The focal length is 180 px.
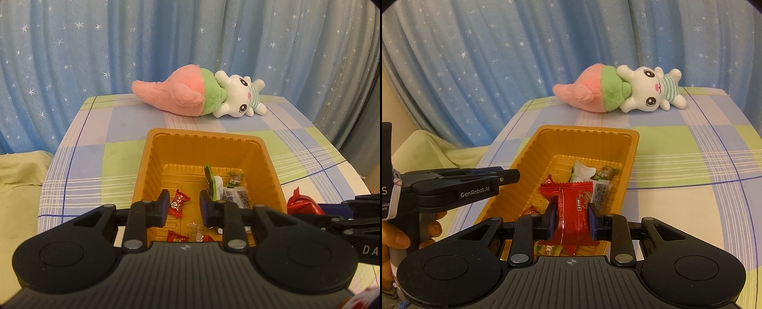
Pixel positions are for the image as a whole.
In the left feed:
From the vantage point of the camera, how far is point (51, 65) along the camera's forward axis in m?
0.448

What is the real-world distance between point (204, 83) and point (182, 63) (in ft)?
0.920

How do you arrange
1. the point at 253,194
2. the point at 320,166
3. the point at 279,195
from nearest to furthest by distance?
the point at 279,195, the point at 253,194, the point at 320,166

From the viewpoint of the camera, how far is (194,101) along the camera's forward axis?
382 millimetres

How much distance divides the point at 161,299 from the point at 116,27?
63.9 cm

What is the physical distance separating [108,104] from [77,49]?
0.246 m

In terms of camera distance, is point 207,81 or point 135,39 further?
point 135,39

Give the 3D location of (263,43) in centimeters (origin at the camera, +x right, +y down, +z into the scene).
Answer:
(30.9, -42.5, 55.5)

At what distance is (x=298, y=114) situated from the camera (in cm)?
56.4

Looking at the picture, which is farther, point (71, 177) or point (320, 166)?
point (320, 166)

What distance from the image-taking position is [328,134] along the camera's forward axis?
1.023 metres

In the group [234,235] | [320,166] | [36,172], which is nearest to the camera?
[234,235]

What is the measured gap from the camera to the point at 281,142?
0.425 metres

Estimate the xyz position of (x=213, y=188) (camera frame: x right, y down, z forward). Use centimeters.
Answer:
(4.3, 5.9, 26.8)

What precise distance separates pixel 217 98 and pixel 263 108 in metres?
0.186

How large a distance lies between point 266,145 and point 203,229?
10.78 inches

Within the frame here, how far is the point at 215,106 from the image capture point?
423mm

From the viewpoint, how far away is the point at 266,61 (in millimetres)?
605

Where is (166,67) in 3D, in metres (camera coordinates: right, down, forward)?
(-0.070, -0.315, 0.620)

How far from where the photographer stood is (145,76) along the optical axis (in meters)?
0.600

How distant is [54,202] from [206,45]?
585 mm

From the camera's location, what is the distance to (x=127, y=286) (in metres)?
0.039

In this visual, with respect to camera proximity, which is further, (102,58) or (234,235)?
(102,58)
